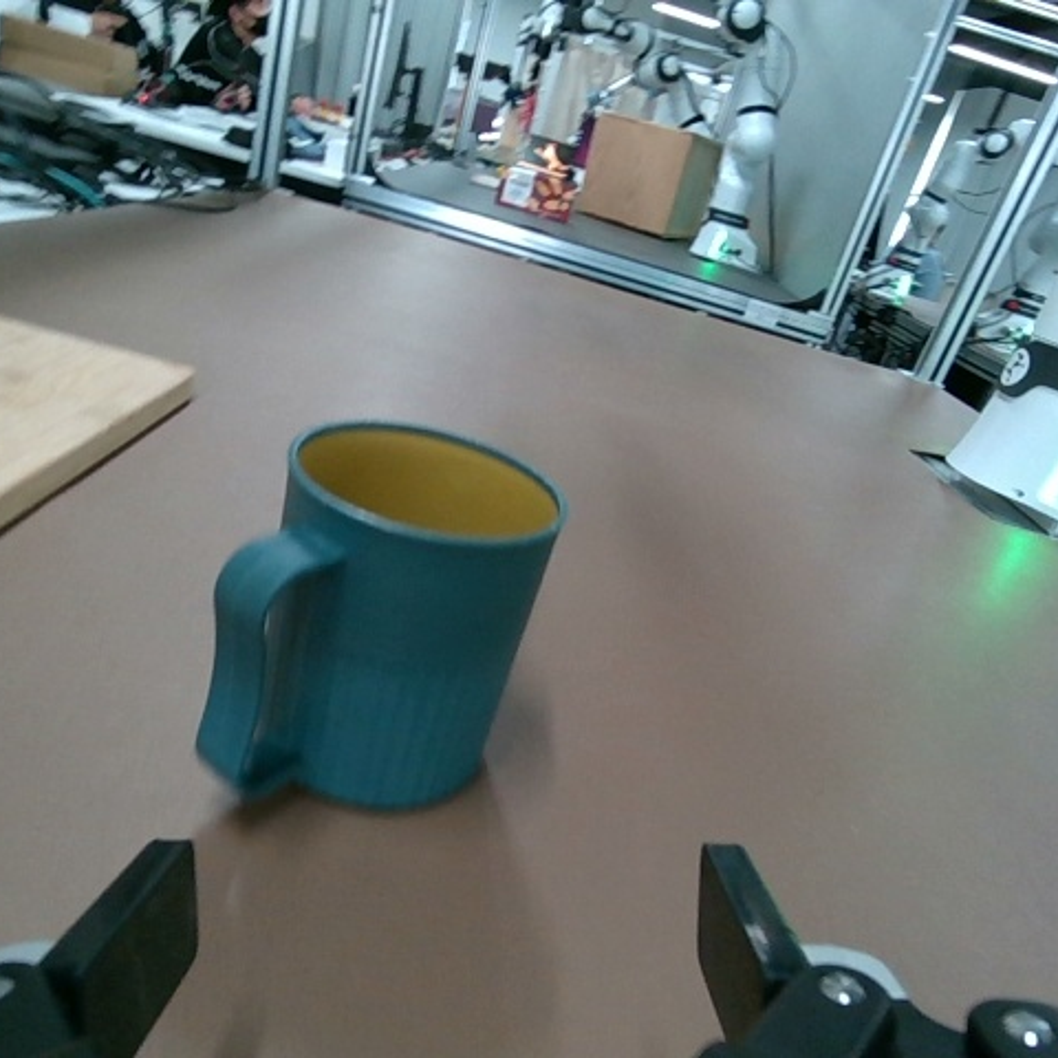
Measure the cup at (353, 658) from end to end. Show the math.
True span ≈ 11.4 cm
Edges: (308, 791), (432, 430)
Span in the image = √((432 − 308)² + (791 − 430)²) = 382 px
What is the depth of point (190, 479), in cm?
41.5
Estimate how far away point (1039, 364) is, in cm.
77.8
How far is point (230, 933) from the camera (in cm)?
20.6
